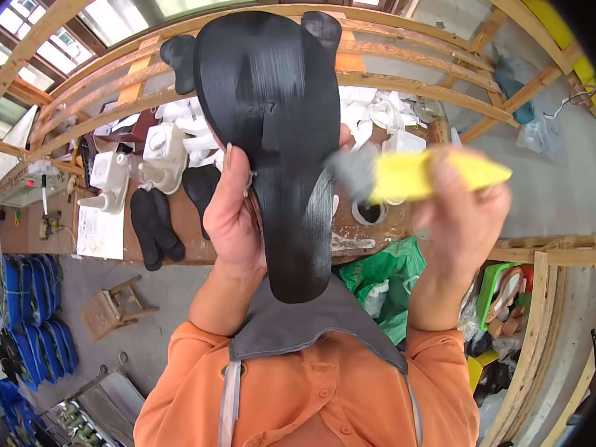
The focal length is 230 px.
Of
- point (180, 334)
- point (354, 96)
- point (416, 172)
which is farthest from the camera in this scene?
point (354, 96)

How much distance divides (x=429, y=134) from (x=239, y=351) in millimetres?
876

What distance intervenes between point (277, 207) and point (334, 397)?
0.197 meters

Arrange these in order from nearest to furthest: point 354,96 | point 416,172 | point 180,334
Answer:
1. point 416,172
2. point 180,334
3. point 354,96

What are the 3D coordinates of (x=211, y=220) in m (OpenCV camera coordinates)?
(-0.062, -0.003, 0.157)

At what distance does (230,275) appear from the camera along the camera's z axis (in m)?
0.218

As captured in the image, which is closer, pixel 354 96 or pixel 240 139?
pixel 240 139

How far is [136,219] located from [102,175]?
0.662 feet

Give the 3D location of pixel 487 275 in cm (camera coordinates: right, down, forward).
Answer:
(67.2, 17.3, 59.0)

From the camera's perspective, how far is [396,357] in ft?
0.779

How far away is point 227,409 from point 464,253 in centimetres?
24.6

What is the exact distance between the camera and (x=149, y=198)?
62.0 cm

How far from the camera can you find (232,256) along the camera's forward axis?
17.6cm

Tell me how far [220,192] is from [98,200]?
27.34 inches

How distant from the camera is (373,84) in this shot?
14.48 inches

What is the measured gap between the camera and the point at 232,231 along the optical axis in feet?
0.532

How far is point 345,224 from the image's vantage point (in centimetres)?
66.2

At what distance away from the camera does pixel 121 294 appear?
51.84 inches

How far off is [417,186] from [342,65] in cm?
34.5

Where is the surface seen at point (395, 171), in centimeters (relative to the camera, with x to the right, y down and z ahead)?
(6.5, -3.5, 14.1)

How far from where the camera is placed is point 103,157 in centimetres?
53.8

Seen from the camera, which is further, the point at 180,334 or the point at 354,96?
the point at 354,96
